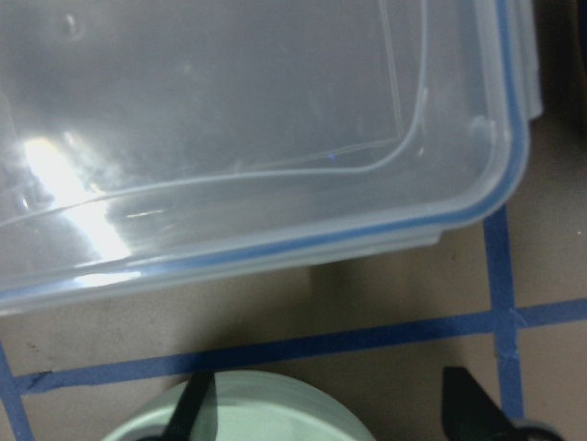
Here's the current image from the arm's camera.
The depth at the spot at pixel [39, 358] is 8.5 inches.
The spot at pixel [301, 284] sits 7.9 inches from the camera.
The distance of the spot at pixel [465, 261] from the spot at pixel [301, 284] is about 2.8 inches.
From the lens, the spot at pixel [266, 166] is about 7.5 inches away.
From the viewpoint of this photo, the spot at pixel [465, 261] is 7.7 inches away.
The spot at pixel [570, 277] sits 7.6 inches from the camera.
The spot at pixel [538, 180] appears at a camera distance of 7.3 inches.
